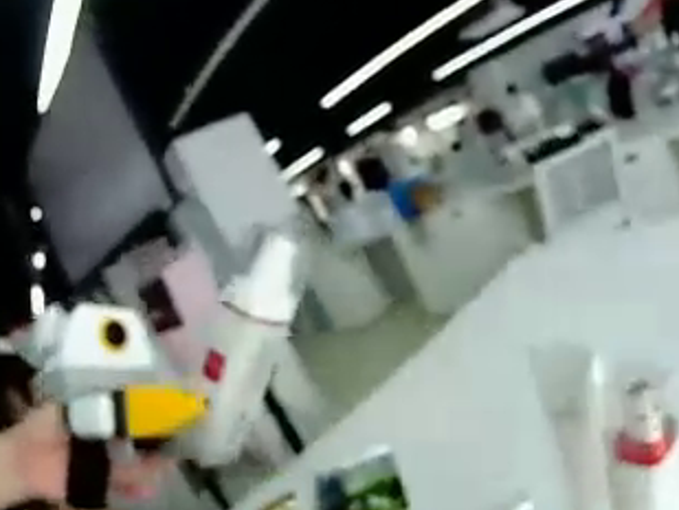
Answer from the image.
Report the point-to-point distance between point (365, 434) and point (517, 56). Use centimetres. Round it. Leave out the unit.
525
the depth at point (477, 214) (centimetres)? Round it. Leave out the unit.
274
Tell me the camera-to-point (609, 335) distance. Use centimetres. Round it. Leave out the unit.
58
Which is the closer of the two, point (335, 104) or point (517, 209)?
point (517, 209)
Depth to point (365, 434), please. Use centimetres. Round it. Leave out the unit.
67
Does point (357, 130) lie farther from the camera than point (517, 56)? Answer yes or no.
yes
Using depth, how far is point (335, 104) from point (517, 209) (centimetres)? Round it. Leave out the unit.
385
